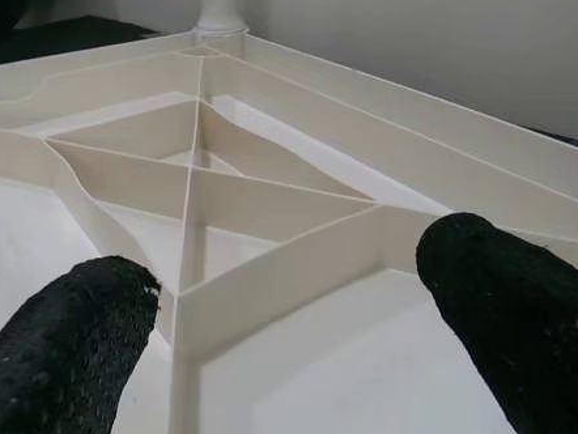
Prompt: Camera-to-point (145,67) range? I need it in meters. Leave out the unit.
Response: 0.43

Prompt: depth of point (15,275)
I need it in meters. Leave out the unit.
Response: 0.23

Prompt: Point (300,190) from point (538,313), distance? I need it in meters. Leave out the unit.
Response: 0.18

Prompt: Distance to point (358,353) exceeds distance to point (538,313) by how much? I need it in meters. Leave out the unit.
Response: 0.13

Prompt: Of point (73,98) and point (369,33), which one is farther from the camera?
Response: point (369,33)

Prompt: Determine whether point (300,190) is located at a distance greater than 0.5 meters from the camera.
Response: No.

